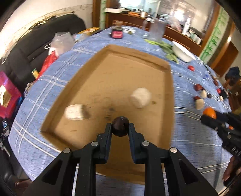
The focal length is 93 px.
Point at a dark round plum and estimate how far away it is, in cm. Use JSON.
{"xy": [120, 126], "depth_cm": 11.3}
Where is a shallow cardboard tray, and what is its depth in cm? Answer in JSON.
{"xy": [105, 72], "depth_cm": 23.3}
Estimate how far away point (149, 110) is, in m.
0.19
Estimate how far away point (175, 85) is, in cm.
24.5
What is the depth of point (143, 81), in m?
0.23
